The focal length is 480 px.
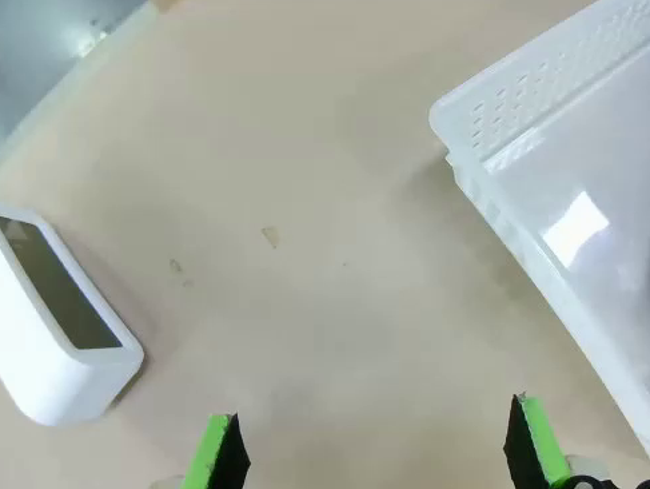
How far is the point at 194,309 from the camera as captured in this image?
10.33 inches

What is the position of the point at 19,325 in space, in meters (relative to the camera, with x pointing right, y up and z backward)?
(-0.153, -0.037, -0.205)

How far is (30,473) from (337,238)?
0.884 ft

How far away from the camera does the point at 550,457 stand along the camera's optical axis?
97 mm

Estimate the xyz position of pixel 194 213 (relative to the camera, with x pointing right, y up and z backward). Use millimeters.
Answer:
(-76, 19, -273)

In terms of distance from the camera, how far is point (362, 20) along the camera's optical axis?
27.5 centimetres

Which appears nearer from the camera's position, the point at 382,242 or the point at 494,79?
the point at 494,79

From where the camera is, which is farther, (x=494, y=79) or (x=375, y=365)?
(x=375, y=365)

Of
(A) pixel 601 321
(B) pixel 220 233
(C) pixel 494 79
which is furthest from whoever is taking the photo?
(B) pixel 220 233

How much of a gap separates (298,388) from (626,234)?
0.19 meters

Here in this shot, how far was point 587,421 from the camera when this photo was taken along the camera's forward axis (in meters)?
0.21

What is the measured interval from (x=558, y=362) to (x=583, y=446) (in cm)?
4.7

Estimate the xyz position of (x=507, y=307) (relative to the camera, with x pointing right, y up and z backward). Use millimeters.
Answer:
(92, -31, -228)

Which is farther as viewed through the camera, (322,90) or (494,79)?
(322,90)

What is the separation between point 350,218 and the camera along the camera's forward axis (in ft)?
0.83

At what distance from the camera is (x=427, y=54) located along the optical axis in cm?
26.2

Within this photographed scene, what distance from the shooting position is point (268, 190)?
26.6cm

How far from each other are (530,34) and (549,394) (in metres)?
0.20

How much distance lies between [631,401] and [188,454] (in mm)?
226

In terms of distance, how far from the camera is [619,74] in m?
0.24

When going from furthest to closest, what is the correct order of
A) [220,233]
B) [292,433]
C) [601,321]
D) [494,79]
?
[220,233]
[292,433]
[601,321]
[494,79]

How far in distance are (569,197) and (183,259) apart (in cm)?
21.5

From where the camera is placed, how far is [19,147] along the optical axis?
319 millimetres
